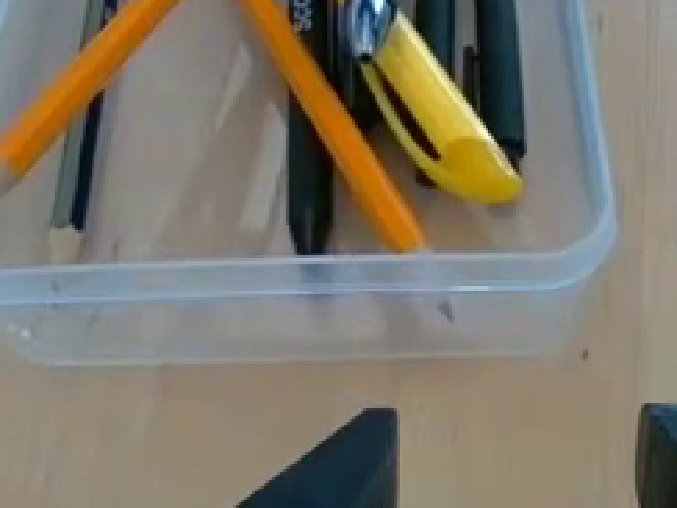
Input: In this picture, how far from the camera is pixel <342, 323>? Answer in a sentence.
Output: Its depth is about 17.3 cm.
Input: If I'm looking through this camera, how far away is pixel <603, 320>? Answer in a sentence.
Output: I'd say 17.8 cm.
Input: What's the z-distance of pixel <381, 320> from the camera? Tell me briefly.
Output: Depth: 17.2 cm.
Input: How far are pixel <295, 248> and pixel <431, 18> from each other? Answer in a sentence.
Output: That's roughly 6.4 cm.
Input: Who's farther from the camera here, pixel <431, 18> or pixel <550, 323>? Answer in a sentence.
Output: Pixel <431, 18> lies farther out.
Input: What's the depth of pixel <278, 353> in this frame? Tell me briefly.
Output: 17.9 cm or so.
Input: What's the camera depth reading for pixel <295, 248>? Tell me briefly.
Output: Somewhere near 19.1 cm.
